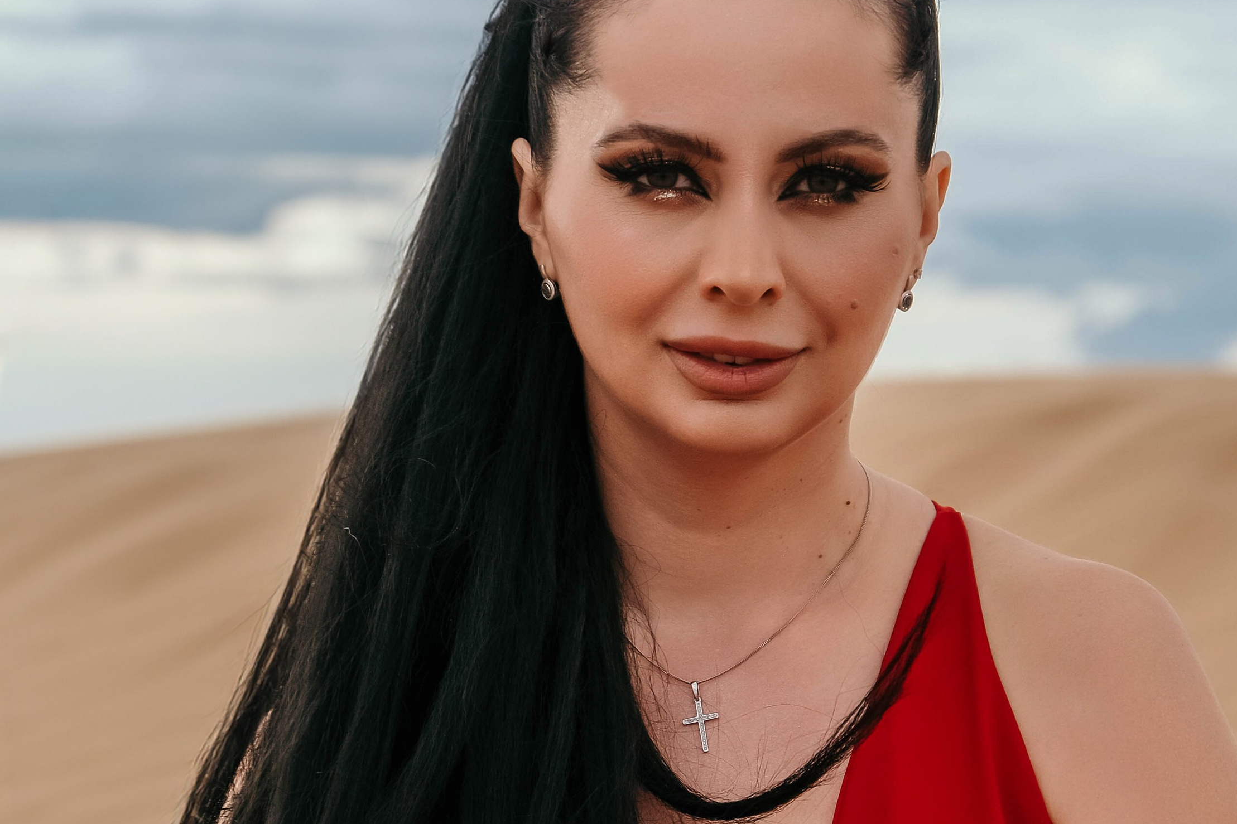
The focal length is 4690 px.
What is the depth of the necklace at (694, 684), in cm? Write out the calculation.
Opposite edges: (867, 469), (681, 727)
Actual size ~ 12.6 cm
Size in pixels = sqrt((867 - 681)**2 + (727 - 469)**2) = 318 px
Distance = focal length * actual size / size in pixels = 4690 * 12.6 / 318 = 185.8 cm
